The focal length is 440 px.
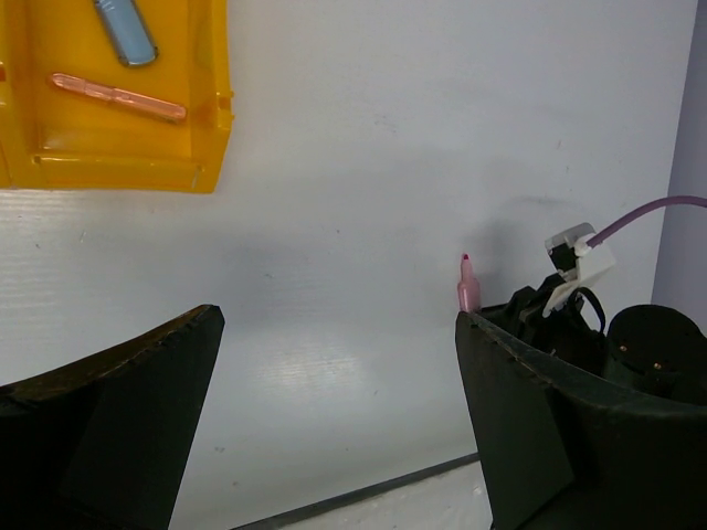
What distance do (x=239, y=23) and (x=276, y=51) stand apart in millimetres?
35

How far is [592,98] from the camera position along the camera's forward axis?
0.567 metres

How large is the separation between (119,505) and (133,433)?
0.014m

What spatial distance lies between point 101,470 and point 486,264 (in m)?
0.481

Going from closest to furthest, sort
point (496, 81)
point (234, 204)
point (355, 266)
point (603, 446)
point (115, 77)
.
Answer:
1. point (603, 446)
2. point (115, 77)
3. point (234, 204)
4. point (355, 266)
5. point (496, 81)

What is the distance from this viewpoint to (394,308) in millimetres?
455

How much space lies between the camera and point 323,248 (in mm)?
404

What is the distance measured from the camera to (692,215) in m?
0.697

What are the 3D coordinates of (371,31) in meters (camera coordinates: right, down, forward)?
(0.017, -0.218, 0.396)

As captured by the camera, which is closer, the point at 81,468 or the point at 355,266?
the point at 81,468

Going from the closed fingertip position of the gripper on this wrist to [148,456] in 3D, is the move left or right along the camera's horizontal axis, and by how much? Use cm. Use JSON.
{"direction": "left", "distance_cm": 4.1}

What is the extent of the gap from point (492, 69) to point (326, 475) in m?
0.470

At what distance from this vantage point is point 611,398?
0.073 m

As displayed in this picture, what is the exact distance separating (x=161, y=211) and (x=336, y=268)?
16.1cm

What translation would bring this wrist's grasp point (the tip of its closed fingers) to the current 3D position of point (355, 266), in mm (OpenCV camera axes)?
(8, -19, 275)

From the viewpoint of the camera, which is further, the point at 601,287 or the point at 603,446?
the point at 601,287

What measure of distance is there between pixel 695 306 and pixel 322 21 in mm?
720

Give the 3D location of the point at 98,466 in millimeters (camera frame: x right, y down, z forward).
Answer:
(-48, 37, 80)

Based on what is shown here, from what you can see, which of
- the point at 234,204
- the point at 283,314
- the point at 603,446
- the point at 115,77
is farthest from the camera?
the point at 283,314

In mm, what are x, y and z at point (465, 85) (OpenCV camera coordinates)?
(119, -195, 459)

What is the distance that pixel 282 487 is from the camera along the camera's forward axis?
421 mm

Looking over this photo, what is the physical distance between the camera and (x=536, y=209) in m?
0.542

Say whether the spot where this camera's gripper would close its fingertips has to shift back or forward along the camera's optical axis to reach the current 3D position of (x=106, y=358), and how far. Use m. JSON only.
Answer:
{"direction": "back", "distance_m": 0.054}

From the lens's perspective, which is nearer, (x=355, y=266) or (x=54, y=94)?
(x=54, y=94)

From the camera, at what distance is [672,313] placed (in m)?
0.309

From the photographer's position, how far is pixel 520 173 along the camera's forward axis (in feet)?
1.705

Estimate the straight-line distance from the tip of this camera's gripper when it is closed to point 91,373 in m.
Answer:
0.079
